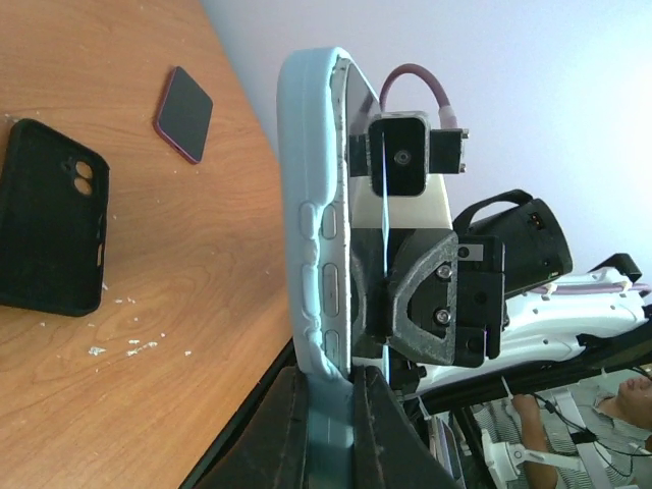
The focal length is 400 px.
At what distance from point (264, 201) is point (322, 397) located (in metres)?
0.569

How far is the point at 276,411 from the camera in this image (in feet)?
0.227

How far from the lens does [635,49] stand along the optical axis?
1.942ft

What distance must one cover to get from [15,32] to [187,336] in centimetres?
30.3

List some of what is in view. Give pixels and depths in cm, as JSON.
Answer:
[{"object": "dark phone", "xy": [184, 115], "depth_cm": 50.9}, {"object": "black case", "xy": [52, 229], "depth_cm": 29.3}]

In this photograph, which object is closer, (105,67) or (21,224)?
(21,224)

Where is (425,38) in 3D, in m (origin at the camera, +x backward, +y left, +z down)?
(-0.670, -0.174, -0.352)

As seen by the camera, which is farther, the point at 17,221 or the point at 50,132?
the point at 50,132

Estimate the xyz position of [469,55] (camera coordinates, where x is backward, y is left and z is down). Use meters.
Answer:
(-0.657, -0.243, -0.316)

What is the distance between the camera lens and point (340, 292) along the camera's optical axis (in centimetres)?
8.4

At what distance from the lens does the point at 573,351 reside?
17.56 inches

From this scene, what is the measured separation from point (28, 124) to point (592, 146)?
0.743 m

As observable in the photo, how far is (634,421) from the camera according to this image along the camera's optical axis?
1.408 meters

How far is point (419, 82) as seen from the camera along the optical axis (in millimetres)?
689

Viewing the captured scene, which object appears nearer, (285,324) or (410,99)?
(285,324)

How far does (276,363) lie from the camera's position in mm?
498

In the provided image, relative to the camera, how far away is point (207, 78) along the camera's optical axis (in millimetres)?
621

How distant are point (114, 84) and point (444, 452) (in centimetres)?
86.3
